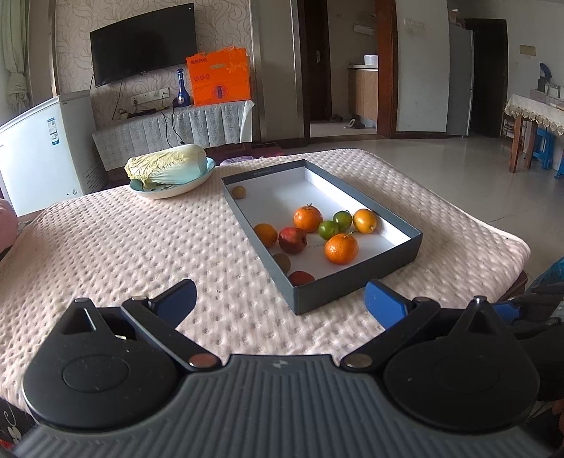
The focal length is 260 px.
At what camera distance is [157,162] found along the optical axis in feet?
1.676

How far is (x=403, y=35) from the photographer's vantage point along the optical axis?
1.930 m

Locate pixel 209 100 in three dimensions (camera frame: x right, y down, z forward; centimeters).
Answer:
(-49.9, -83.4, 165.1)

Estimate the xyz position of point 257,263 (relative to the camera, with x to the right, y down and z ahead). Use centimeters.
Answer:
(-3.0, 5.3, 32.4)

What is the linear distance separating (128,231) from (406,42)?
9.349ft

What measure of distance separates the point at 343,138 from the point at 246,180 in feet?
7.817

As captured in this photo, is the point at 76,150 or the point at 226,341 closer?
the point at 226,341

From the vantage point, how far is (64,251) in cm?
36.1

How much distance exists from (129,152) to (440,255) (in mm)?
1975

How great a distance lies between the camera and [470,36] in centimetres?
198.1

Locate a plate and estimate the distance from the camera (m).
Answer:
(183,186), 0.484 m

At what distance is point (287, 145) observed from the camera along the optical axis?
2.297m

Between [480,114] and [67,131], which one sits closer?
[67,131]

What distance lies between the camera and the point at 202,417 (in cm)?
3.8

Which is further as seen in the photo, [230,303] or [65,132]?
[65,132]

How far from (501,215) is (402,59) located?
1.802 m

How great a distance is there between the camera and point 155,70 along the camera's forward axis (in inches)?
68.17

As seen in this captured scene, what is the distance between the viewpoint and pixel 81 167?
58.07 inches
